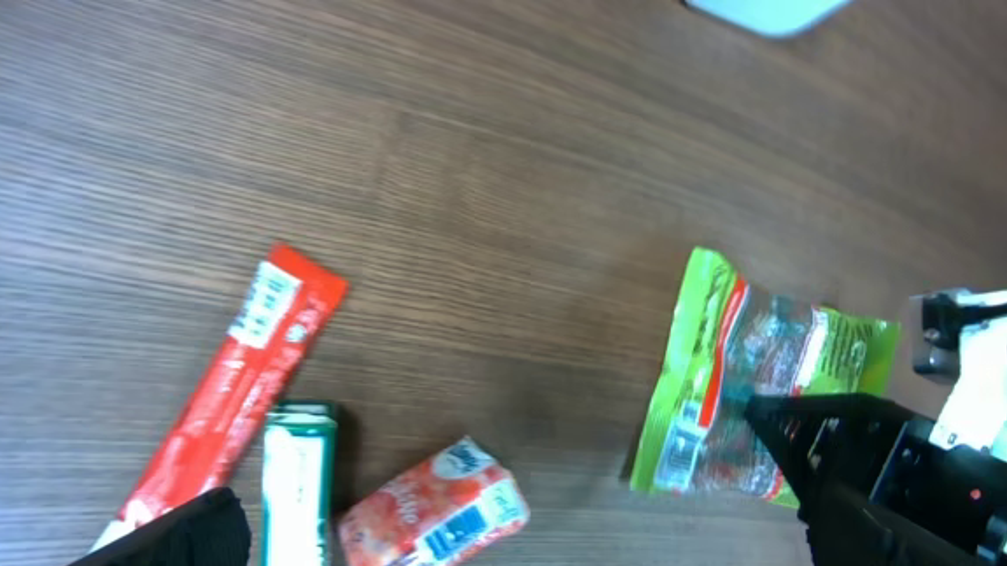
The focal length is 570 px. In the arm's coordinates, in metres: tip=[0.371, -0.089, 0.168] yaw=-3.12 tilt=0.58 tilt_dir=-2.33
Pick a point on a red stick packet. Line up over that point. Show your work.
Red stick packet: pixel (295, 295)
Going straight down, the gripper lands at: (363, 367)
Error right in the image ≈ -0.029 m
Error up in the image ≈ 0.034 m
Image right, in the arm's axes = (cos(yaw), sin(yaw)) = (cos(-3.12), sin(-3.12)) = (-1.000, -0.022)
Image up, in the arm's axes = (-sin(yaw), cos(yaw)) = (0.022, -1.000)
Move = error right × image right + error up × image up = -0.029 × (-1.000, -0.022) + 0.034 × (0.022, -1.000) = (0.030, -0.033) m
New position = tip + move = (0.371, -0.089) + (0.030, -0.033) = (0.401, -0.122) m
Length of the move = √(0.030² + (-0.033)²) = 0.045 m
Lined up before moving (within 0.02 m)? 0.045 ≥ 0.02, so no
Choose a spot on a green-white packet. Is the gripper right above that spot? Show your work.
Green-white packet: pixel (759, 342)
Going straight down, the gripper lands at: (363, 367)
Error right in the image ≈ 0.241 m
Error up in the image ≈ 0.004 m
Image right, in the arm's axes = (cos(yaw), sin(yaw)) = (cos(-3.12), sin(-3.12)) = (-1.000, -0.022)
Image up, in the arm's axes = (-sin(yaw), cos(yaw)) = (0.022, -1.000)
Move = error right × image right + error up × image up = 0.241 × (-1.000, -0.022) + 0.004 × (0.022, -1.000) = (-0.241, -0.009) m
New position = tip + move = (0.371, -0.089) + (-0.241, -0.009) = (0.130, -0.098) m
Length of the move = √((-0.241)² + (-0.009)²) = 0.241 m
Lined up (within 0.02 m)? 0.241 ≥ 0.02, so no
